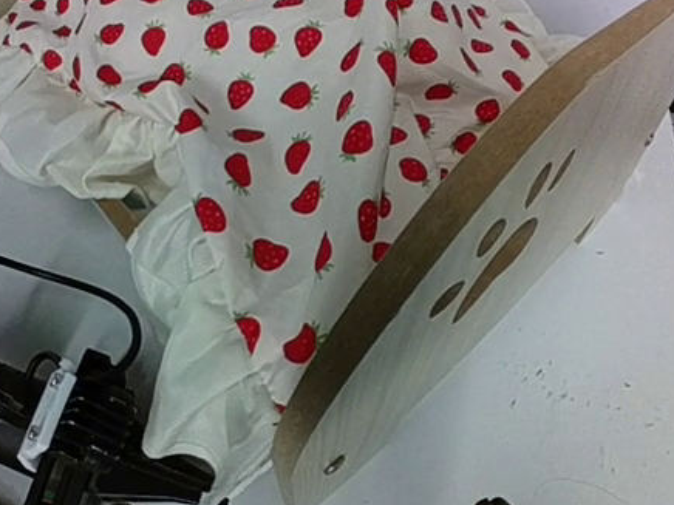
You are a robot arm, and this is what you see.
**Question:** Estimate how far the spot at pixel (303,164) lies from the spot at pixel (20,241) in the physical scene. Use millimeters.
**Answer:** Around 268 mm.

**Question:** Depth estimate for the spot at pixel (303,164), please. Use millimeters.
**Answer:** Around 250 mm.

**Question:** Work out whether the spot at pixel (159,233) or the spot at pixel (367,383) is the more distant one.
**Answer:** The spot at pixel (159,233).

**Question:** How far off is the spot at pixel (520,156) from whoever took this picture, in millimeters?
**Answer:** Around 128 mm.

**Question:** Does the spot at pixel (240,130) appear deeper in the image than the spot at pixel (20,241)? Write 1 for yes and 0 for no.
**Answer:** 0

**Question:** Is the spot at pixel (13,413) less than 530 mm away from where the picture was taken? Write 1 for yes and 0 for no.
**Answer:** 1

**Question:** Work out how far the spot at pixel (240,130) is from the spot at pixel (520,156). Use millimeters.
**Answer:** Around 176 mm.

**Question:** What's the spatial distance between the spot at pixel (13,413) and the spot at pixel (367,383), in millimeters?
**Answer:** Around 200 mm.

